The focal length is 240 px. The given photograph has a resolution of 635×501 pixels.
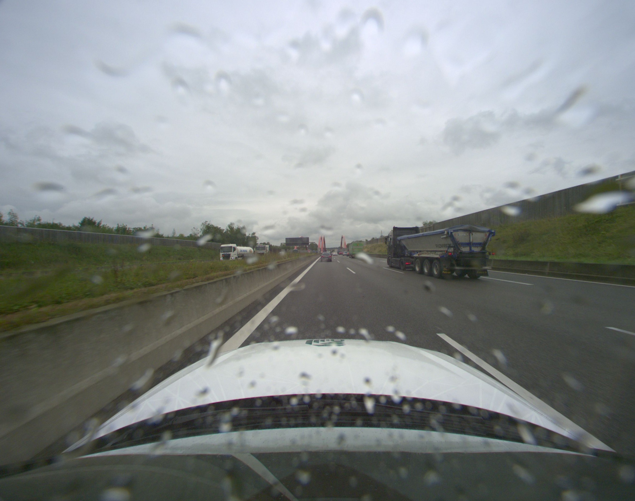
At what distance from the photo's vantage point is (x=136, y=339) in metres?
2.91

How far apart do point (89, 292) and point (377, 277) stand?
12.2m

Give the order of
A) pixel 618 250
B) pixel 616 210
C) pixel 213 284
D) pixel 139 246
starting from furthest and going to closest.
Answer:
pixel 139 246 > pixel 616 210 > pixel 618 250 > pixel 213 284

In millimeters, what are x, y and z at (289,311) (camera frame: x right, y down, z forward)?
(-835, 1589, 6157)

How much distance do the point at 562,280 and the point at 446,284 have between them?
7.07 m

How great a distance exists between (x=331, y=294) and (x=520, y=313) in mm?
5260

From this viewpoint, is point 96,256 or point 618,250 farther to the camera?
point 96,256

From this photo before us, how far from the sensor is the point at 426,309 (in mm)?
6233

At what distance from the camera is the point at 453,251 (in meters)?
12.8

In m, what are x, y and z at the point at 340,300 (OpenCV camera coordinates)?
(0.57, 1.58, 7.43)

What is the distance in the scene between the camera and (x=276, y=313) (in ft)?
19.5

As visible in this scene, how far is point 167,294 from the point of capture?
12.1ft

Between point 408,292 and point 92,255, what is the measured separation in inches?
1465

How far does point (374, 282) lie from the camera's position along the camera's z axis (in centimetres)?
1185

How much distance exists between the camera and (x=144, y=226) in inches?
1845

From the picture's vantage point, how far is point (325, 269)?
66.6 feet

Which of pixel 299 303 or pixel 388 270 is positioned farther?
pixel 388 270

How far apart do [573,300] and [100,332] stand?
11254mm

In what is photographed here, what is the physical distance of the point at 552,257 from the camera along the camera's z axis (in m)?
17.3

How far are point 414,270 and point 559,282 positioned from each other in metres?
7.81

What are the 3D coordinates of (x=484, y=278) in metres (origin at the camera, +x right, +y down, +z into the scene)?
(8.59, 1.55, 12.57)

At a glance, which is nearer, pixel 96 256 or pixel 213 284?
pixel 213 284

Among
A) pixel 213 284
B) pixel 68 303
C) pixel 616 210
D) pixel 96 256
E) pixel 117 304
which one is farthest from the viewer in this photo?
pixel 96 256
